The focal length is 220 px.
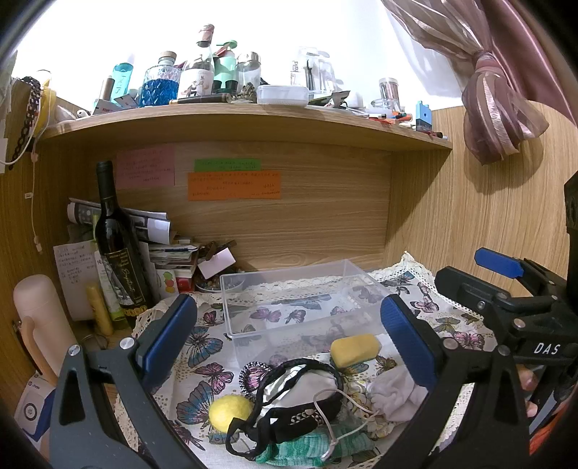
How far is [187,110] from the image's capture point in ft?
0.703

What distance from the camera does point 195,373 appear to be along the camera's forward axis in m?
0.231

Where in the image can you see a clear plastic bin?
(300, 302)

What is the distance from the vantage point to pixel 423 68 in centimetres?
39.6

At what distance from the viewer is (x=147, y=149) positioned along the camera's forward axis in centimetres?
37.8

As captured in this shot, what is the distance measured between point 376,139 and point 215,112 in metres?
0.298

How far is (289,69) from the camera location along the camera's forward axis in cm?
39.4

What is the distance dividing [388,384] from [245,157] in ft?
1.547

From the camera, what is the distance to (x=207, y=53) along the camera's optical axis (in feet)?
0.782

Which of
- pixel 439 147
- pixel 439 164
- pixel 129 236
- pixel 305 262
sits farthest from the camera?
pixel 305 262

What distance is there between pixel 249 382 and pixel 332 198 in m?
0.437

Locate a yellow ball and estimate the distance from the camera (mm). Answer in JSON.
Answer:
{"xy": [231, 411], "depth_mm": 155}

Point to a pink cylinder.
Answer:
(39, 324)

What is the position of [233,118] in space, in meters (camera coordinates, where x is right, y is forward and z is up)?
(-0.072, 0.255, 0.150)

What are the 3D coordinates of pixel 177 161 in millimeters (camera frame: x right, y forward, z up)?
(-235, 410, 151)

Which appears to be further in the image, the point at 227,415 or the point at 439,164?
the point at 439,164

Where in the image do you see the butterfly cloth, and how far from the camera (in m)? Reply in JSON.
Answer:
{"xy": [202, 346], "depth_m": 0.285}

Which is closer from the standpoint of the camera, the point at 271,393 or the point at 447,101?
the point at 271,393

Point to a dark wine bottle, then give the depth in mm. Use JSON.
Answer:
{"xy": [121, 249], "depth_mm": 252}

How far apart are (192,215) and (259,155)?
0.643 ft

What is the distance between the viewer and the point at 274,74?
419 millimetres

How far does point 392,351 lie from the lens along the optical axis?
28.2cm

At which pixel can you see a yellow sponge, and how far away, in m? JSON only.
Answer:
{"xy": [356, 347], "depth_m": 0.260}
